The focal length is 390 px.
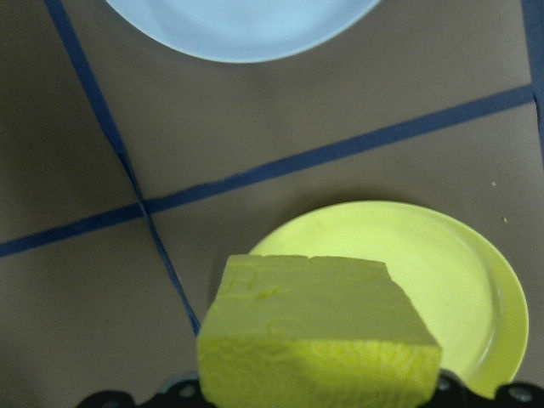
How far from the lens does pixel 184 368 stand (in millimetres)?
305

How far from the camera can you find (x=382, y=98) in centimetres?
22.1

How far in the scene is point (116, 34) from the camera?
0.23 meters

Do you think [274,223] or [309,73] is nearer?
[309,73]

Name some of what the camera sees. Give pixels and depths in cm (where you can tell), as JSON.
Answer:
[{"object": "yellow foam block", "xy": [314, 331]}, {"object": "bright yellow plate", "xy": [451, 264], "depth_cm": 25.3}]

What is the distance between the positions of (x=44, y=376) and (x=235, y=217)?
227mm

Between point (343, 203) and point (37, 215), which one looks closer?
point (343, 203)

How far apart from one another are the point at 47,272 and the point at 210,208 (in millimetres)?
138

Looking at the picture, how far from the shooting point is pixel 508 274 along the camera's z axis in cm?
24.4

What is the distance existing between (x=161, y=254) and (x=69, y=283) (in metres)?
0.08

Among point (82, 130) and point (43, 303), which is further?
point (43, 303)

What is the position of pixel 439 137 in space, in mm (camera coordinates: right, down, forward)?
(96, -38, 228)

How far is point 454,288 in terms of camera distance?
259mm

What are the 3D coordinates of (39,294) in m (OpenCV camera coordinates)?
(-0.179, 0.069, 0.297)

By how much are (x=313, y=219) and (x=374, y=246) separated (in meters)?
0.04

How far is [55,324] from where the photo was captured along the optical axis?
30.6cm

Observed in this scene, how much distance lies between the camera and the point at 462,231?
238mm

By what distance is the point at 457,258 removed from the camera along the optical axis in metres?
0.25
